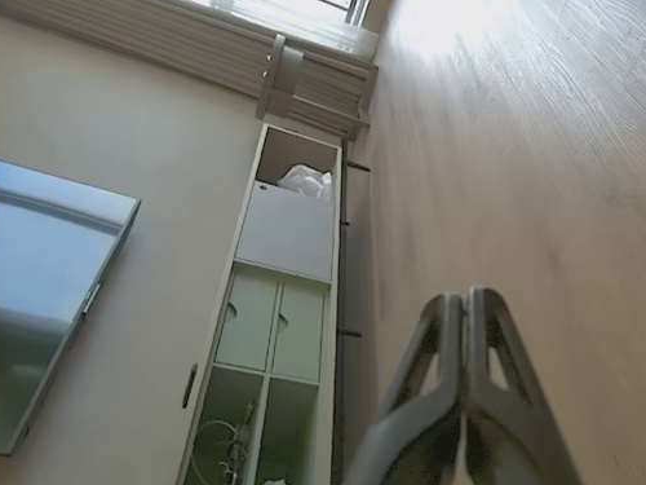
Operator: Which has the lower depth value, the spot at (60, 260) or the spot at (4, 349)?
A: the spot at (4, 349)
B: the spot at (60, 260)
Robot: A
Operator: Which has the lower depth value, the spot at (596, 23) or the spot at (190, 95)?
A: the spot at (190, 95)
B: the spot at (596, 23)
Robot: B
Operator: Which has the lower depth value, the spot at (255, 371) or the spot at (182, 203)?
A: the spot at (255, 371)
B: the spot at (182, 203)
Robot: A
